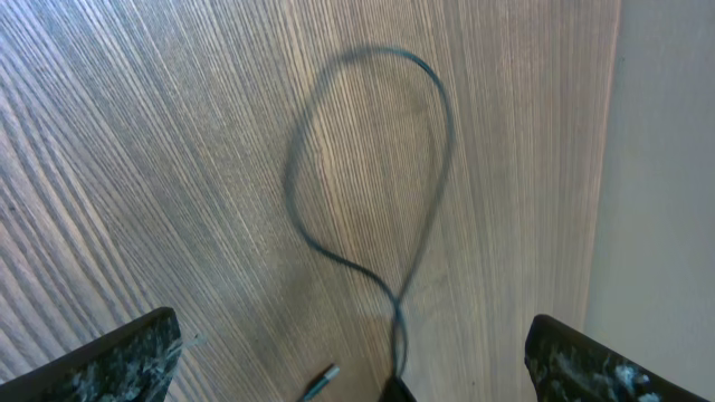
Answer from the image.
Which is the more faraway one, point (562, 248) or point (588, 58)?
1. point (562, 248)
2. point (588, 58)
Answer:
1
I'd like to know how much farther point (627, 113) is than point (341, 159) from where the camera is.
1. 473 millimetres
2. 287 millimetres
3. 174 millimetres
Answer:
3
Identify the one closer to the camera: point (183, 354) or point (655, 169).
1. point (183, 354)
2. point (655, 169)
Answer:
1
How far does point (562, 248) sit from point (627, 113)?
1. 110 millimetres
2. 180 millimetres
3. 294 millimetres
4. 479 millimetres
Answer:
2
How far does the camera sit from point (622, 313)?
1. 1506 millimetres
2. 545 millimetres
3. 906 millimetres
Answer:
2
